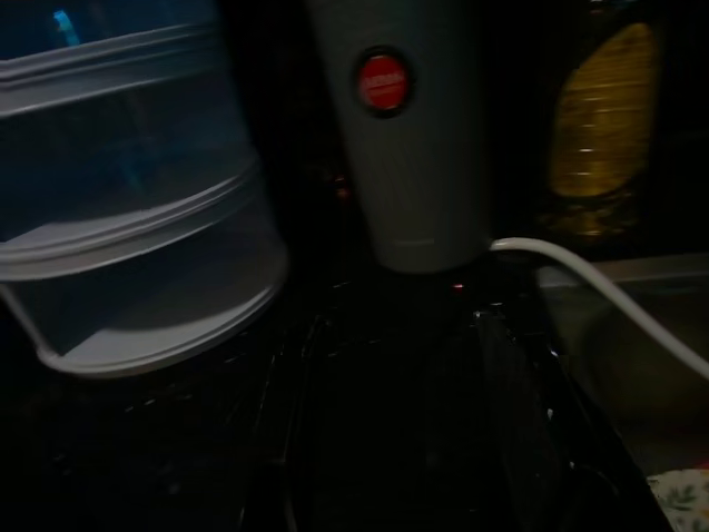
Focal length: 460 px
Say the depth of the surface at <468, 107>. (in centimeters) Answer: The surface at <468, 107> sits about 32.8 centimeters away.
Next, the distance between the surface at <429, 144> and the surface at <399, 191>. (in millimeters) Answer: Approximately 43 millimeters.
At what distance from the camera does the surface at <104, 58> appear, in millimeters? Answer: Roughly 257 millimeters from the viewpoint.
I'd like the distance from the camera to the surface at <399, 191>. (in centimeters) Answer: I'd estimate 35.1 centimeters.
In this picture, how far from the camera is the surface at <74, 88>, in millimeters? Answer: 255 millimeters from the camera.
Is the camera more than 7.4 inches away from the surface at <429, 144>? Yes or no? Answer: yes
